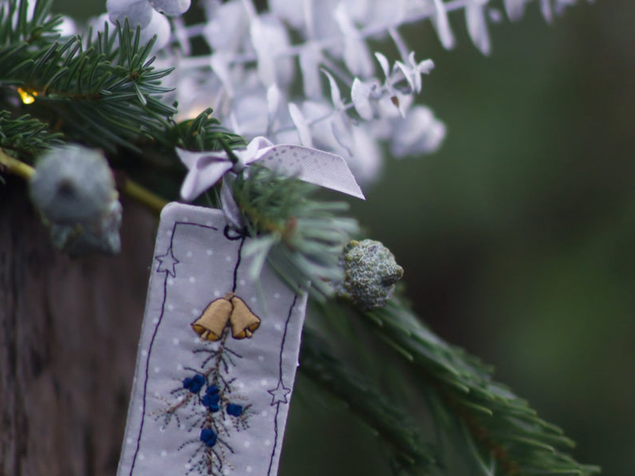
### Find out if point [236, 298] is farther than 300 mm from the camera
yep

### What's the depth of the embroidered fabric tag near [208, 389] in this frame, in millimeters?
It's roughly 376 mm from the lens.

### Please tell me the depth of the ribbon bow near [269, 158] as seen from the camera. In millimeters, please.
Looks like 375 mm.

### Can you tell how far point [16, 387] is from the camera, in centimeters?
Looks like 42 cm.

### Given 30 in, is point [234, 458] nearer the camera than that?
yep

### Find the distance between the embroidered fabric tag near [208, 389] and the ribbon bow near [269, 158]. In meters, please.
Estimated: 0.08 m.

